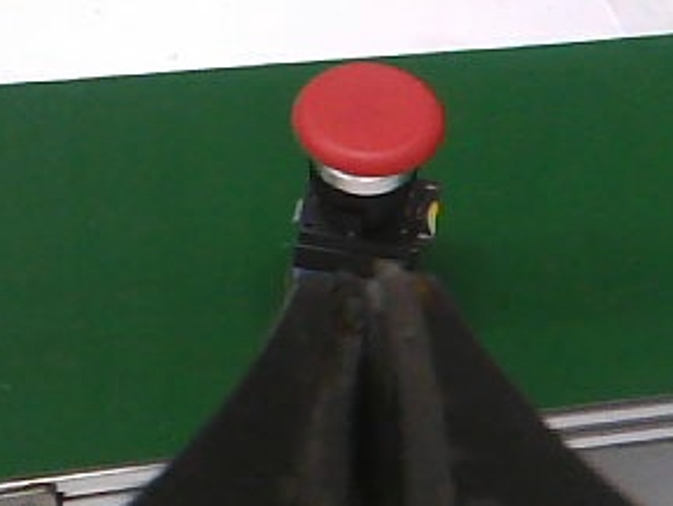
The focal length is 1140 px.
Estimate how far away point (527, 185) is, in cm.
37.5
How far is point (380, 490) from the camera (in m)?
0.102
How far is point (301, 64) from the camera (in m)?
0.410
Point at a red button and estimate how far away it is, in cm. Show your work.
Position in the image: (369, 120)
Opposite edges: (292, 120), (443, 120)
Span in the image = 443 - 292 = 151 px
Actual span ≈ 3.9 cm
Distance = focal length · actual span / span in the image = 1140 · 3.9 / 151 = 29.4 cm
